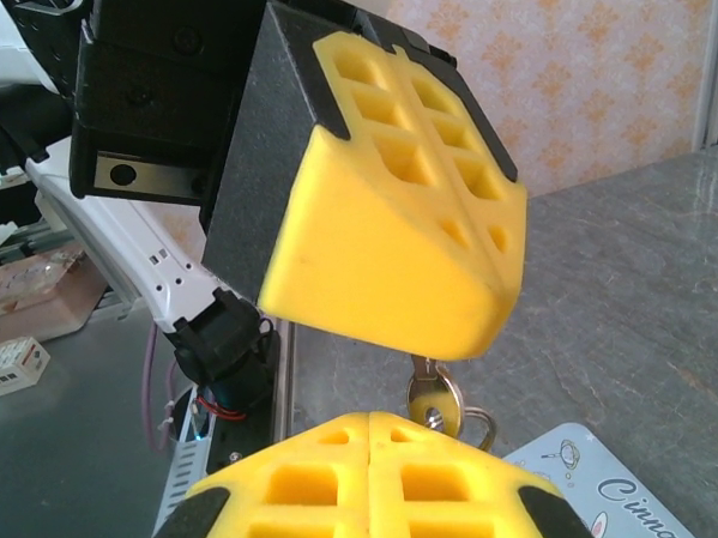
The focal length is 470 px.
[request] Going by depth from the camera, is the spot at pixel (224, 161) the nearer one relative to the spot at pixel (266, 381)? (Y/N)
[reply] Y.
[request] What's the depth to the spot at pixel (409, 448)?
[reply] 0.076 m.
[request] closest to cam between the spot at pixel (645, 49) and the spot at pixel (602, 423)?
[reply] The spot at pixel (602, 423).
